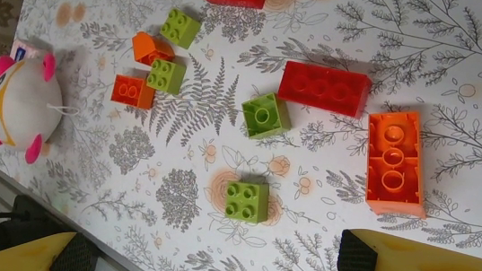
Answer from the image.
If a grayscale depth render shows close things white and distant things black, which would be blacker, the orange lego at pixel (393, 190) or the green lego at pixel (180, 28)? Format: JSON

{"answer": "the green lego"}

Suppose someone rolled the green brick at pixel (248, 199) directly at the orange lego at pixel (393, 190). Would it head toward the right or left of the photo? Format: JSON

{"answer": "right"}

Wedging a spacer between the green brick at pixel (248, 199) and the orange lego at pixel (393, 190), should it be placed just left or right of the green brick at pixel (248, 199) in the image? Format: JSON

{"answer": "right"}

